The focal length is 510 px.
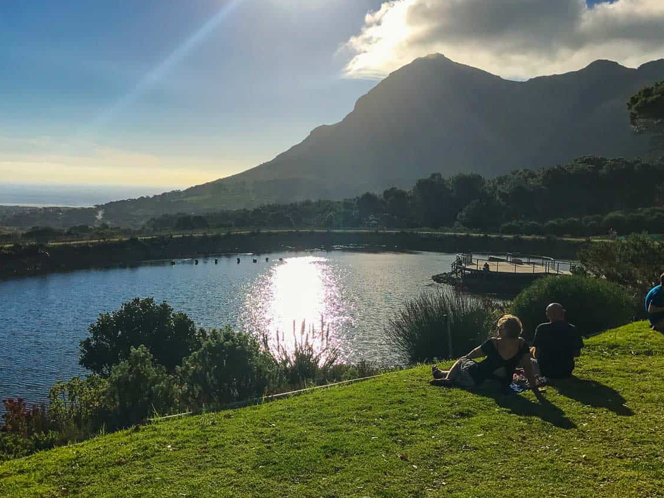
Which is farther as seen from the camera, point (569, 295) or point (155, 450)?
point (569, 295)

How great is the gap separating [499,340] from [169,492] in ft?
17.3

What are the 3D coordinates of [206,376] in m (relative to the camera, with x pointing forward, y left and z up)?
(11.06, 2.74, -2.80)

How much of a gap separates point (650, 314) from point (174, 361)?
12.8 meters

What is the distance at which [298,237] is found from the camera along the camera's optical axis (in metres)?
78.2

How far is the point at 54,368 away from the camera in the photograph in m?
19.1

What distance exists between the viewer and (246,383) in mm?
11059

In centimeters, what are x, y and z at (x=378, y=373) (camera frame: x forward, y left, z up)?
(1376, -125, -340)

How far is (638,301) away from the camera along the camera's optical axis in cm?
2032

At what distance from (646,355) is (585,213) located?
76884 millimetres

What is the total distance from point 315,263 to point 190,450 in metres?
50.0

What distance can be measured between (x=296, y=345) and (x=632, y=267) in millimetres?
16335

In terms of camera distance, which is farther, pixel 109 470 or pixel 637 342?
pixel 637 342

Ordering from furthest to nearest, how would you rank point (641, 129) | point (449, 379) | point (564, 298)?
point (641, 129) → point (564, 298) → point (449, 379)

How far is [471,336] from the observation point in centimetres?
1483

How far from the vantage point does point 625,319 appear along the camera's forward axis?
51.6 feet

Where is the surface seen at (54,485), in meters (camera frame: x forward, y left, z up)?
(5.50, 3.04, -2.60)

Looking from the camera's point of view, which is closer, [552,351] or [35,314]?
[552,351]

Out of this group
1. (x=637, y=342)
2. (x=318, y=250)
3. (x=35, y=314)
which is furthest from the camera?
(x=318, y=250)

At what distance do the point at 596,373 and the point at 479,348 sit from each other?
2177 mm

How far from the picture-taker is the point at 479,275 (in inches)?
1530

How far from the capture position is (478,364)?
26.7 ft

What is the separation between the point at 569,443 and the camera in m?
5.71
